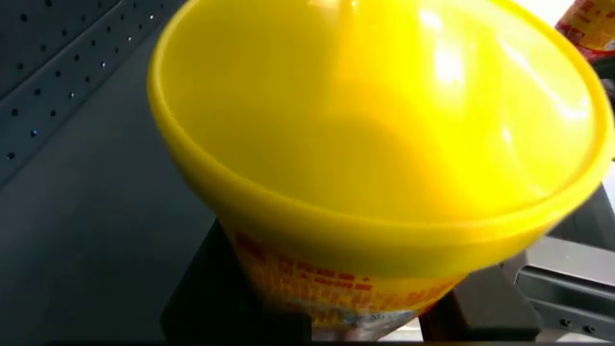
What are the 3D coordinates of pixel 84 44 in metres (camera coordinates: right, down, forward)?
(-0.217, -0.130, 0.302)

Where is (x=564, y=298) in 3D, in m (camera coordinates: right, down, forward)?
(0.320, 0.149, 0.390)

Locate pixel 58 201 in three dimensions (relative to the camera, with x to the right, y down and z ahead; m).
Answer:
(-0.205, 0.018, 0.255)

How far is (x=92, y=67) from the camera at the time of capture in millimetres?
317

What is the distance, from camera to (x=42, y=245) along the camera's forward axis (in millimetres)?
234

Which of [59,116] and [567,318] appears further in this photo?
[567,318]

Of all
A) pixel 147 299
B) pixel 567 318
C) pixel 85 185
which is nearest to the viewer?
pixel 147 299

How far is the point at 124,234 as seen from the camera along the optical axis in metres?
0.246

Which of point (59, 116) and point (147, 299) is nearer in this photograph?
point (147, 299)

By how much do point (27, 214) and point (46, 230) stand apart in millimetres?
23

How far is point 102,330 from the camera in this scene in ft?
0.682

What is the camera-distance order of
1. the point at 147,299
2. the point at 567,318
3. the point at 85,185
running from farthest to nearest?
the point at 567,318 > the point at 85,185 > the point at 147,299

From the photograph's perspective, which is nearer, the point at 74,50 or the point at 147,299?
the point at 147,299

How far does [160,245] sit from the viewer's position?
244 millimetres

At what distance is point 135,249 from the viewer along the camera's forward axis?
0.241 meters

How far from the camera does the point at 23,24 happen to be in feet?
0.803

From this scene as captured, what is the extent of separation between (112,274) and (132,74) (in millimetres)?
230

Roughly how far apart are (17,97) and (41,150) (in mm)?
50

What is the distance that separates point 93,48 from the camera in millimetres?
314

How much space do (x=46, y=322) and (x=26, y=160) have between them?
144 mm

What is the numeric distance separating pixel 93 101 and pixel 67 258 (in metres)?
0.170

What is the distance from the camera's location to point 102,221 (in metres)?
0.250

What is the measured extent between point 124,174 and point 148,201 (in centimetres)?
3.9
